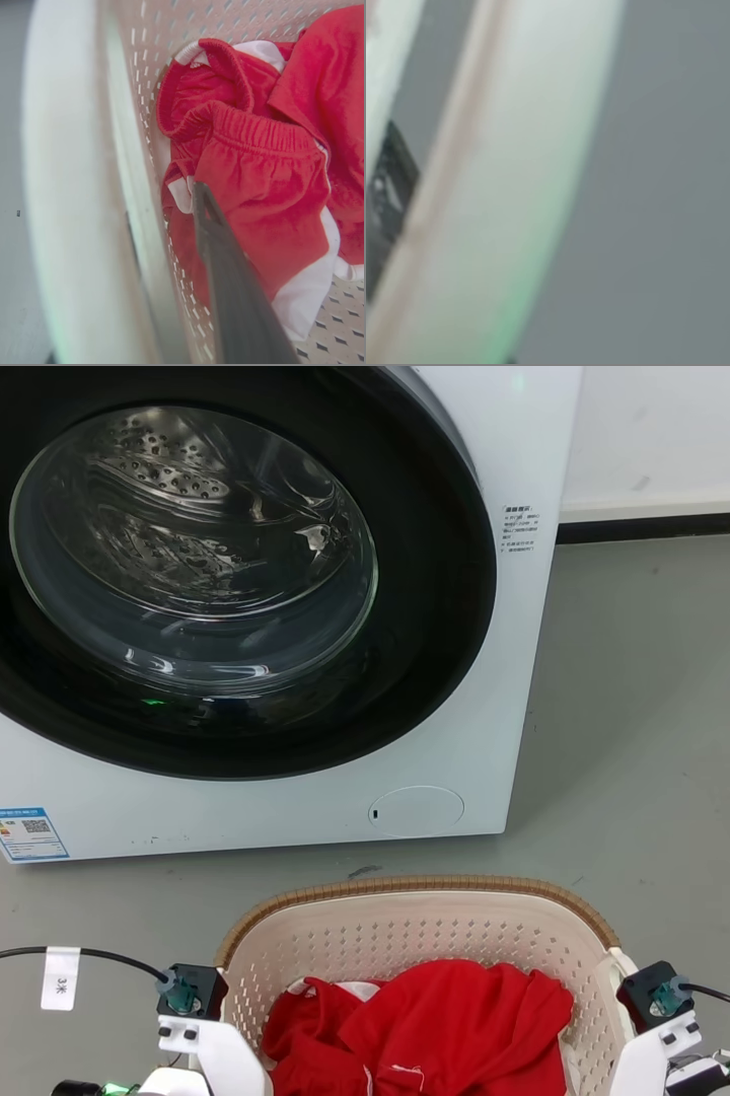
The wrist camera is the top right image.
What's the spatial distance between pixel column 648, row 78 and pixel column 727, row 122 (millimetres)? Approximately 67mm.
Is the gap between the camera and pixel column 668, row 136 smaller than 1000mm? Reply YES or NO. YES.
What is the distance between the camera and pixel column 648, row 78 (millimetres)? Approximately 485mm.
